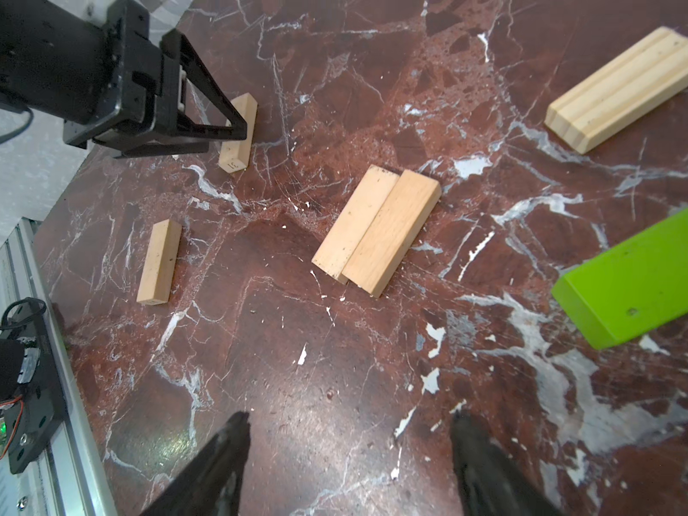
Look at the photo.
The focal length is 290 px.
Q: Please report the distance between the lens and point (648, 167).
A. 144 millimeters B. 236 millimeters
A: A
Q: Would you say point (531, 50) or point (139, 429) is farther from the camera?
A. point (139, 429) B. point (531, 50)
A: A
Q: Find the depth of point (616, 171).
A. 150 millimeters B. 294 millimeters
A: A
